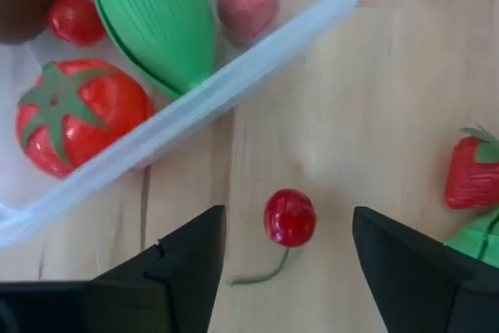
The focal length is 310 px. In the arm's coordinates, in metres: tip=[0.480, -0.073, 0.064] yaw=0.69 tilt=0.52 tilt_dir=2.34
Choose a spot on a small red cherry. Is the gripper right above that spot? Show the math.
Small red cherry: pixel (289, 219)
Where the gripper would land: (288, 220)
Error right in the picture ~ 0.001 m
Error up in the picture ~ 0.001 m
Picture right, in the arm's axes = (cos(yaw), sin(yaw)) = (cos(0.69), sin(0.69)) = (0.771, 0.637)
Picture up, in the arm's axes = (-sin(yaw), cos(yaw)) = (-0.637, 0.771)
Move = error right * picture right + error up * picture up = 0.001 * (0.771, 0.637) + 0.001 * (-0.637, 0.771) = (0.000, 0.001) m
New position = tip + move = (0.480, -0.073) + (0.000, 0.001) = (0.480, -0.072) m
Length of the move = sqrt(0.000**2 + 0.001**2) = 0.001 m
Lined up (within 0.02 m)? 0.001 < 0.02, so yes
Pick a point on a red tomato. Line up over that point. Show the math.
Red tomato: pixel (76, 111)
Where the gripper would land: (288, 220)
Error right in the picture ~ -0.078 m
Error up in the picture ~ 0.040 m
Picture right, in the arm's axes = (cos(yaw), sin(yaw)) = (cos(0.69), sin(0.69)) = (0.771, 0.637)
Picture up, in the arm's axes = (-sin(yaw), cos(yaw)) = (-0.637, 0.771)
Move = error right * picture right + error up * picture up = -0.078 * (0.771, 0.637) + 0.040 * (-0.637, 0.771) = (-0.086, -0.019) m
New position = tip + move = (0.480, -0.073) + (-0.086, -0.019) = (0.394, -0.092) m
Length of the move = sqrt((-0.086)**2 + (-0.019)**2) = 0.088 m
Already lined up (within 0.02 m)? 0.088 >= 0.02, so no
